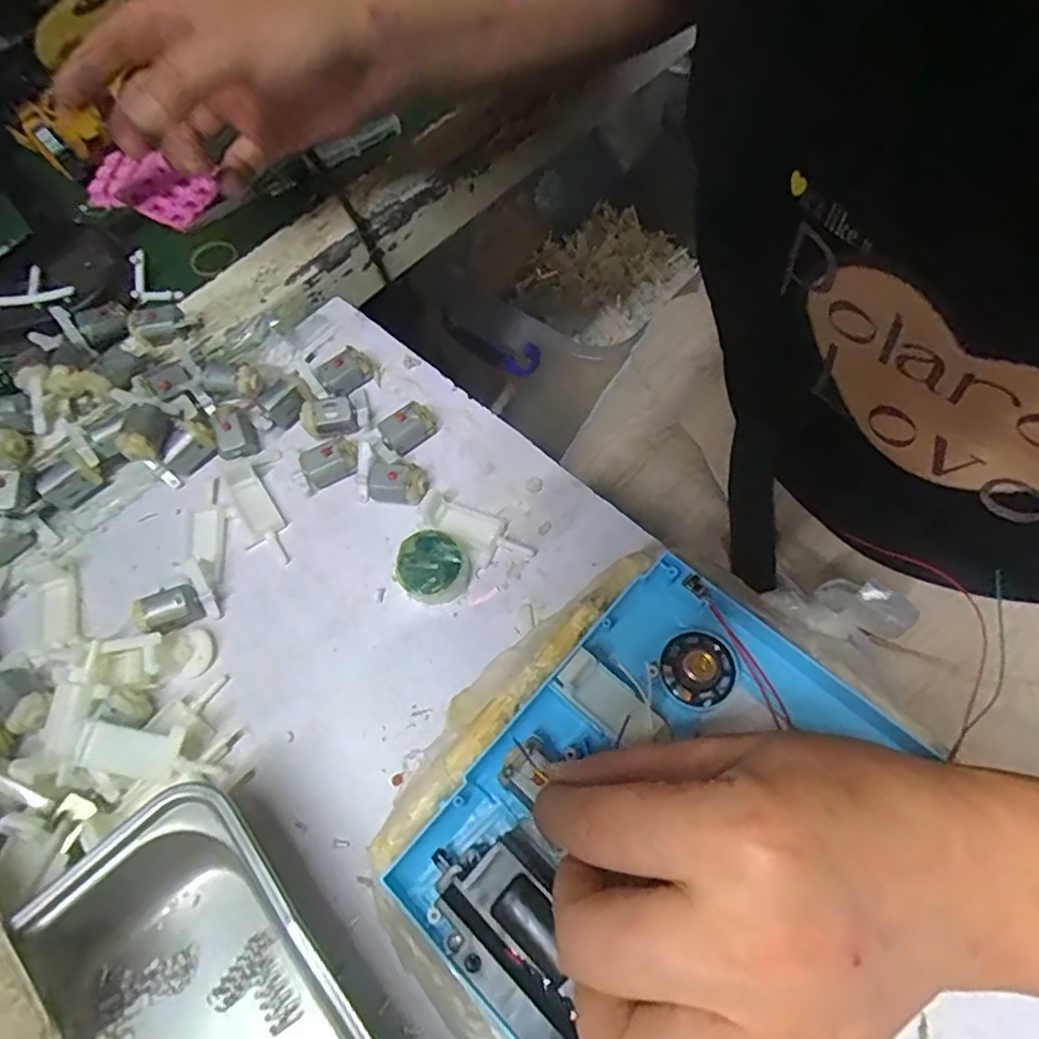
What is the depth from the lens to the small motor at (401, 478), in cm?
32.4
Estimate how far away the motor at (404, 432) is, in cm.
33.7
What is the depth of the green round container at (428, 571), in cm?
30.2
